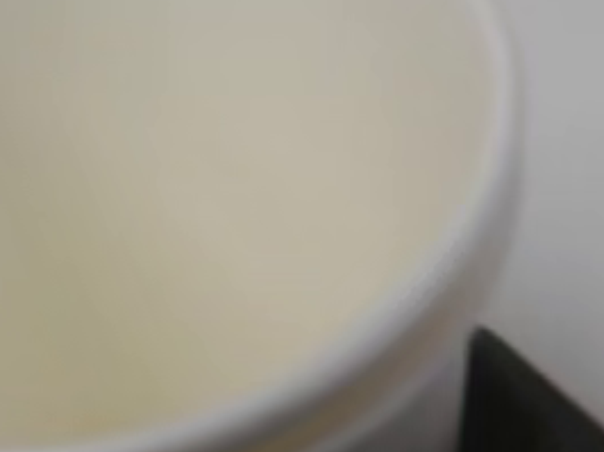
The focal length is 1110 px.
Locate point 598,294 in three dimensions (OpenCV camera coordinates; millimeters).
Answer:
(47, 11, 187)

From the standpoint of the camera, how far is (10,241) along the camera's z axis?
5.17 inches

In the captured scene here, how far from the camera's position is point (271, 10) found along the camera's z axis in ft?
0.385

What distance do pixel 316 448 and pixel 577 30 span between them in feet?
0.641

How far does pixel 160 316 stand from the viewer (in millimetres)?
150

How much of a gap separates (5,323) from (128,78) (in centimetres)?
3.5

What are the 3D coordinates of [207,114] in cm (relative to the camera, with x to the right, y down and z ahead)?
(-1.1, -1.3, 12.8)

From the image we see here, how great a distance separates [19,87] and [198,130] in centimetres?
2.1

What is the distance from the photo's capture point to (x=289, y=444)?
2.76 inches

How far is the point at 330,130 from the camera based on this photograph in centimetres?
12.2

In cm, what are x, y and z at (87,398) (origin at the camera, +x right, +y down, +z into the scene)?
(-3.0, 2.4, 15.3)

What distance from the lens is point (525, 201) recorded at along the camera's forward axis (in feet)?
0.679

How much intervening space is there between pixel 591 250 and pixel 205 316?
7.6 cm

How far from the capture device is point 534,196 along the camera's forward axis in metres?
0.208

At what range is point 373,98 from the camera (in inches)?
4.52

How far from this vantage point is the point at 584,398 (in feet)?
0.562

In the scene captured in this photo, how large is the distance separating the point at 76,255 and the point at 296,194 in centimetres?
3.0

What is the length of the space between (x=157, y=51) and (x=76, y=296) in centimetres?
3.7
